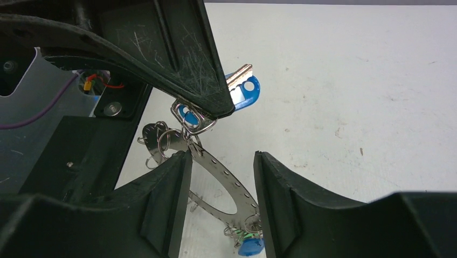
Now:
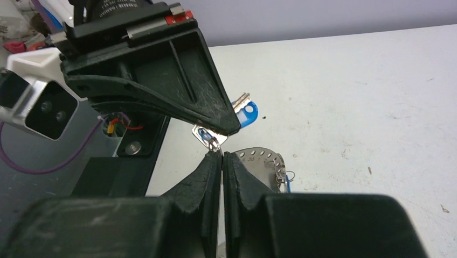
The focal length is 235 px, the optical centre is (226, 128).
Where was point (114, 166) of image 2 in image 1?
[91, 127]
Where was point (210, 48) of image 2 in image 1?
[206, 1]
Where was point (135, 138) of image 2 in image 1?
[115, 98]
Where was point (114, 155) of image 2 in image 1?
[91, 115]
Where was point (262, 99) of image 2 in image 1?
[258, 67]
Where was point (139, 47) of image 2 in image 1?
moved
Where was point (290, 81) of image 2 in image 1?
[288, 50]
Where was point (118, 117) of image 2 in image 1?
[97, 73]
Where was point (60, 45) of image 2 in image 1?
moved
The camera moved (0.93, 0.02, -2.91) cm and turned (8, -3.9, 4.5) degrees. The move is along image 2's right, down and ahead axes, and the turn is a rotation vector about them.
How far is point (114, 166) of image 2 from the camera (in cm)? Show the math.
In image 1: (91, 127)
Lens distortion: small
With the camera's turn undone = (91, 127) rotated by (-8, 3.9, -4.5) degrees = (112, 169)
Disparity in y = 169 - 166 = 3 px, too small to triangulate
Depth by eye ≈ 42.1 cm
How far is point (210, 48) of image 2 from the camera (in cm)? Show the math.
In image 1: (206, 1)
Lens distortion: small
With the camera's turn undone = (206, 1) rotated by (-8, 3.9, -4.5) degrees = (215, 42)
Disparity in y = 42 - 48 = -6 px, too small to triangulate
Depth by eye ≈ 64.9 cm
